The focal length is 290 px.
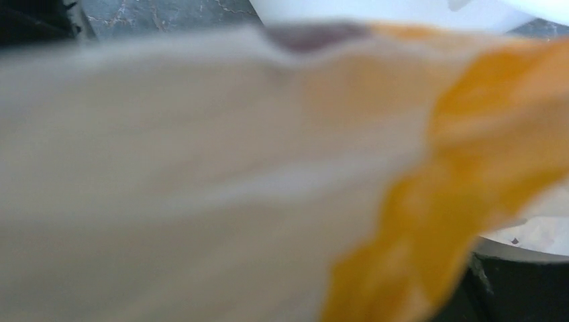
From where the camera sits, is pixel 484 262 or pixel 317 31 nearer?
pixel 484 262

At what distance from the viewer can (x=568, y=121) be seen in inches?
9.57

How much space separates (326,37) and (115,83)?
0.151 meters

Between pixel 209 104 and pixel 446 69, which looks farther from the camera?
pixel 446 69

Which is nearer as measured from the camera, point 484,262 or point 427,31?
point 484,262

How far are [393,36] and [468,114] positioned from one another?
0.088 meters

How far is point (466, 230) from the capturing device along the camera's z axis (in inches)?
8.71

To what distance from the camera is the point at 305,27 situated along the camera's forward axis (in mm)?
216

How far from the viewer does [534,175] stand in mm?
234

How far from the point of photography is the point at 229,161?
0.192m

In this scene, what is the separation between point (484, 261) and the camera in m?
0.062

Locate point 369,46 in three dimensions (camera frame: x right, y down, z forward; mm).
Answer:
(67, -89, 223)

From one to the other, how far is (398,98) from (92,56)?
0.217m

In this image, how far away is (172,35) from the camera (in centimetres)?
19.5

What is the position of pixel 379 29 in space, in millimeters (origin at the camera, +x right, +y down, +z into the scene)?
(76, -105, 227)

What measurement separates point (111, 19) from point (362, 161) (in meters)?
0.196

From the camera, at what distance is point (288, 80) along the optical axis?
0.208 metres
